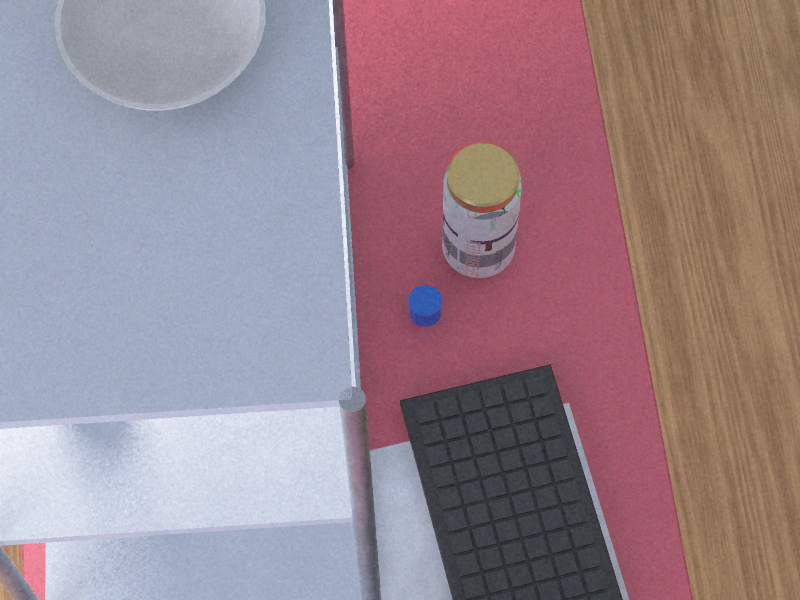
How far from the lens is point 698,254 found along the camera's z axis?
2.463m

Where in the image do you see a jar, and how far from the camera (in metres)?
(481, 209), 1.503 metres

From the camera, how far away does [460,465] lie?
1537 mm

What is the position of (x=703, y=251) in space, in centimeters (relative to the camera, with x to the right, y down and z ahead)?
(39.6, -6.3, 246.5)

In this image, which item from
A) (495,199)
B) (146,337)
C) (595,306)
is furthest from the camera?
(595,306)

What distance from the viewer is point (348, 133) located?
160.9cm

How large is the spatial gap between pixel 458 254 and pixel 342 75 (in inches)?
7.26

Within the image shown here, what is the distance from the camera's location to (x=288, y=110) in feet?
3.303

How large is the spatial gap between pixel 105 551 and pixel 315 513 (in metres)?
0.254

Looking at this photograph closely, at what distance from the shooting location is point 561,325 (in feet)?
5.265

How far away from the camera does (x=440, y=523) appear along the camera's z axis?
4.990 feet

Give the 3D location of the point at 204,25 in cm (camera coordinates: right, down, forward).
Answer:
(-10.6, -14.9, 102.4)

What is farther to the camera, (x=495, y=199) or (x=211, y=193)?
(x=495, y=199)

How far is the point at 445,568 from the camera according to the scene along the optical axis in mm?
1508

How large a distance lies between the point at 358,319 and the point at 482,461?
0.556ft

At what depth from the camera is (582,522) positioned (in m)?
1.519

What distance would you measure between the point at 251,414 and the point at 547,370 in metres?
0.477

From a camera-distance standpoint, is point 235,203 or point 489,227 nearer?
point 235,203
